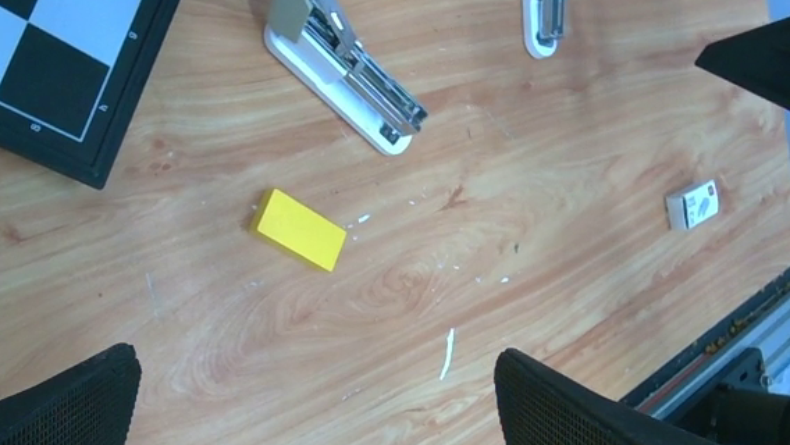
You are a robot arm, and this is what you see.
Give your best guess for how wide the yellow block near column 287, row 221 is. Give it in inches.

0.9 in.

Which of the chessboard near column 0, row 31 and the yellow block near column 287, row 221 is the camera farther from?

The yellow block.

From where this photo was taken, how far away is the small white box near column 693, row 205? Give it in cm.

51.8 cm.

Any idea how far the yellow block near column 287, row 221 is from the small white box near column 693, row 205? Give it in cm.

40.1 cm.

